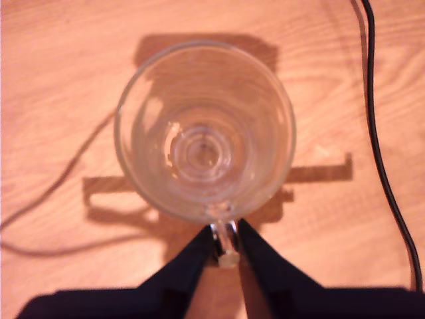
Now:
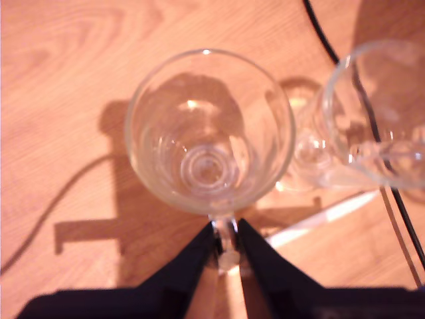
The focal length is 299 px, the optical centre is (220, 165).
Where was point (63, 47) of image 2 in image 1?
[100, 159]
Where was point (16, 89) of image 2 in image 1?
[48, 201]
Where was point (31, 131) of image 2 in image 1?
[59, 248]
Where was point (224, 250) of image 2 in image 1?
moved
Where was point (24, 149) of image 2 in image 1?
[51, 266]
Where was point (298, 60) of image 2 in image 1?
[349, 199]
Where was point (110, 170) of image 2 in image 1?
hidden
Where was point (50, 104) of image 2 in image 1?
[80, 221]
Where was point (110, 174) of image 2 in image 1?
hidden
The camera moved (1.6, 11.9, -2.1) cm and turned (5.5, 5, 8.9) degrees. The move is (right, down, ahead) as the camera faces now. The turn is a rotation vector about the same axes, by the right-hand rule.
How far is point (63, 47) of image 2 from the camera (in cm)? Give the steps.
In image 1: (100, 159)
Lens distortion: small
With the camera's turn undone = (100, 159) rotated by (-5.5, -5, -8.9) degrees = (71, 210)
Shift in y = 210 - 47 = 163 px
Pixels from centre = 210 - 165 = 45 px
Depth = (focal length * move down - pixels from centre * move ahead) / shift = (299 * 11.9 - 45 * (-2.1)) / 163 = (3558.1 - (-94.5)) / 163 = 3652.6 / 163 = 22.4 cm
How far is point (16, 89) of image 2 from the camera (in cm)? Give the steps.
In image 1: (48, 201)
Lens distortion: small
With the camera's turn undone = (48, 201) rotated by (-5.5, -5, -8.9) degrees = (18, 264)
Shift in y = 264 - 89 = 175 px
Pixels from centre = 264 - 165 = 99 px
Depth = (focal length * move down - pixels from centre * move ahead) / shift = (299 * 11.9 - 99 * (-2.1)) / 175 = (3558.1 - (-207.9)) / 175 = 3766 / 175 = 21.5 cm
